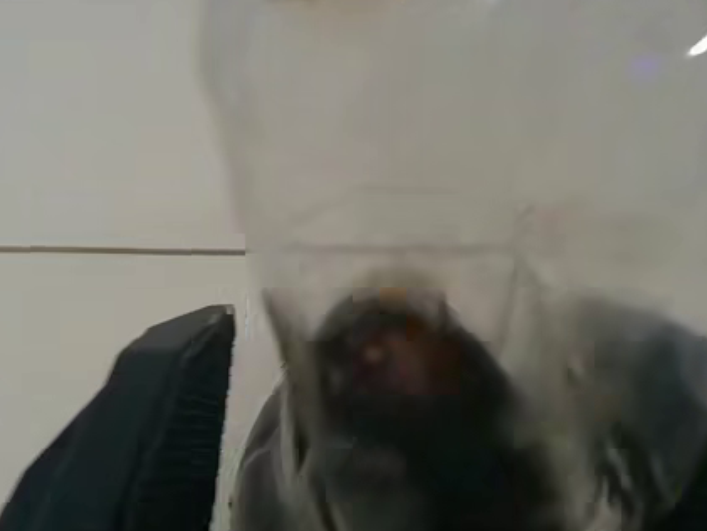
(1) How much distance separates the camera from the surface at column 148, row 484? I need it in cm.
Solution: About 6.3 centimeters from the camera.
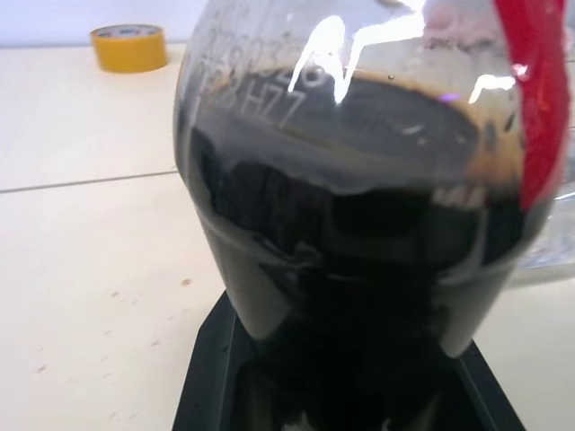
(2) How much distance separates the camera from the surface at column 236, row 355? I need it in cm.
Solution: About 6.4 centimeters from the camera.
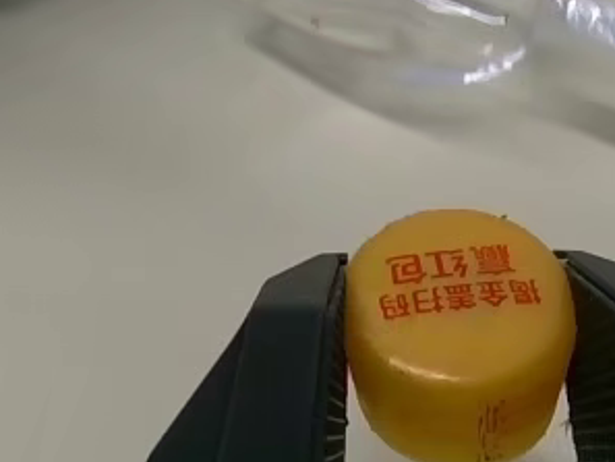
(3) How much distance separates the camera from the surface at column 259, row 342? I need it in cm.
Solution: About 7.5 centimeters from the camera.
